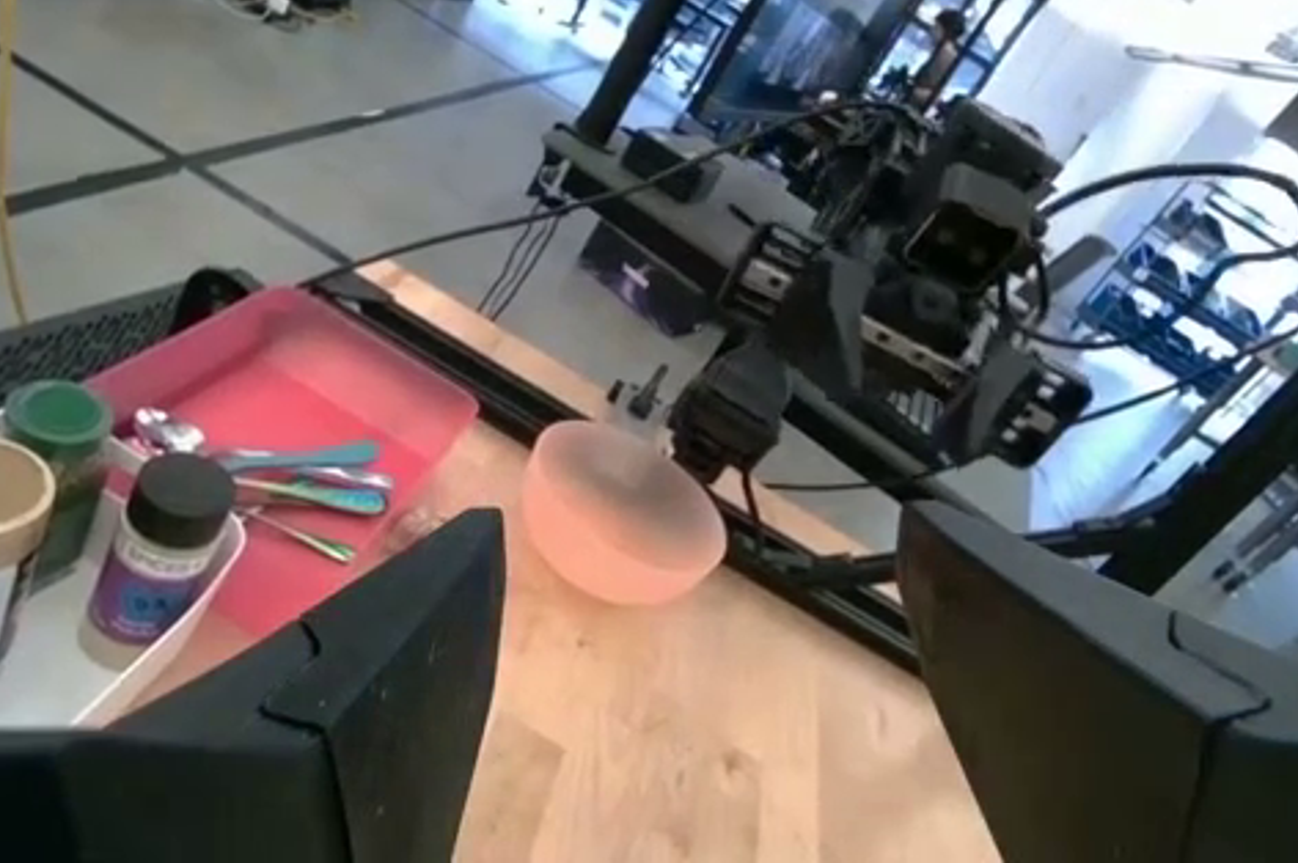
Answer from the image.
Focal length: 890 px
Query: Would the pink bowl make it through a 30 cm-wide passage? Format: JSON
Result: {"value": true}
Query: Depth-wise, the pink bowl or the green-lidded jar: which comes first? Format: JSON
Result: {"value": "green-lidded jar"}
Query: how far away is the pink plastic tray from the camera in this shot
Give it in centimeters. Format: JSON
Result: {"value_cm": 70.6}
